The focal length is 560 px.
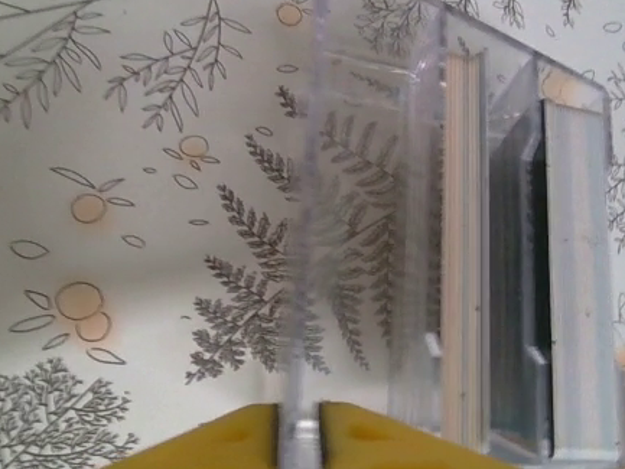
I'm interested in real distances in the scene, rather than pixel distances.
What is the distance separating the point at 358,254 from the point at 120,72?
8.8cm

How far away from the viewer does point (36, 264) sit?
0.14 meters

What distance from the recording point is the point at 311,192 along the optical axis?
171 mm

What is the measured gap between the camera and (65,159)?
0.14 metres

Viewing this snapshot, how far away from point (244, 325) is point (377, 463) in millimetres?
91

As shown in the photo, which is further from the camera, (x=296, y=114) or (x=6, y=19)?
(x=296, y=114)

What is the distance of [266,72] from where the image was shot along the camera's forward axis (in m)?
0.17

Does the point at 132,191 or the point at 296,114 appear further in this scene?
the point at 296,114

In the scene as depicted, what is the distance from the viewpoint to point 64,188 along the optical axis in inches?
5.66

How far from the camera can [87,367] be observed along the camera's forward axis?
13.9 centimetres

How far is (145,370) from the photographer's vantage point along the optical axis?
0.14 meters

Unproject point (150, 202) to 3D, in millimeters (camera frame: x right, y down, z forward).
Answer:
(-44, -9, 152)

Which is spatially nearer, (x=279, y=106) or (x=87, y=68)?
(x=87, y=68)

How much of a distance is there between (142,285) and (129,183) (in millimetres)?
28

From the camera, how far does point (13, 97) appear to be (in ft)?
0.47

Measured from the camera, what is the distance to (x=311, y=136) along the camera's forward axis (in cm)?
17.1

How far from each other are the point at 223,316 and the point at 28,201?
59mm

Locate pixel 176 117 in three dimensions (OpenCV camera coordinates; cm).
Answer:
(-3.9, -3.4, 15.9)

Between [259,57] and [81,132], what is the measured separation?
59 millimetres

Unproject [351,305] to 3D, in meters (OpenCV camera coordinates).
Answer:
(0.012, 0.021, 0.170)

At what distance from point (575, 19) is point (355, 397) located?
179 millimetres
